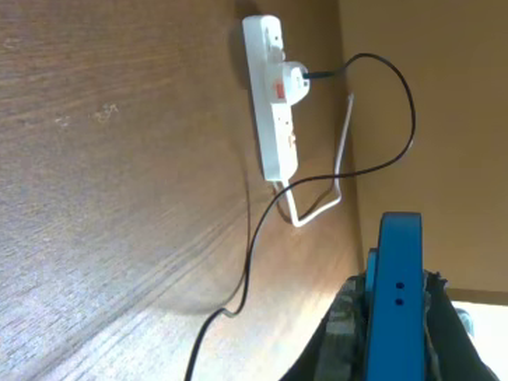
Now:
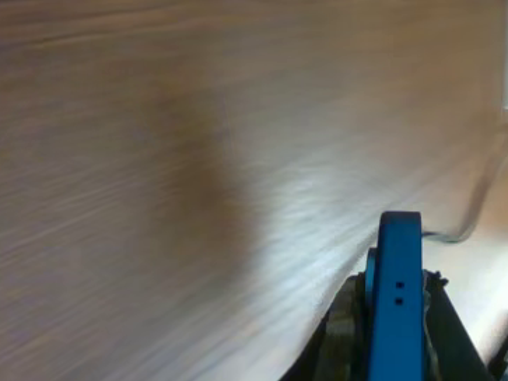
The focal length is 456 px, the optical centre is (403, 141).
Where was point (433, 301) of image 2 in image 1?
on the gripper
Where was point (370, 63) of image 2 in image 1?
[89, 181]
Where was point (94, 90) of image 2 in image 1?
out of view
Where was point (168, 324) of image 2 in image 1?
out of view
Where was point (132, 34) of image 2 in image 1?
out of view
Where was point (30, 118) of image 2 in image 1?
out of view
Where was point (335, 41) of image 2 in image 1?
[41, 171]
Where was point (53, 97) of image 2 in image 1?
out of view
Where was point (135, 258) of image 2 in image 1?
out of view
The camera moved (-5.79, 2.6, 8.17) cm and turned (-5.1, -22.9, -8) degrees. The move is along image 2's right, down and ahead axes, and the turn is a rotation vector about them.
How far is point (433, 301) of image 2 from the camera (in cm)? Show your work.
Match in image 1: it moves with the camera, so can't triangulate
Estimated depth ≈ 8.2 cm
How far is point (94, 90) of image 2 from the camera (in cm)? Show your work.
Match in image 1: out of view, so can't triangulate
Estimated depth ≈ 16.1 cm
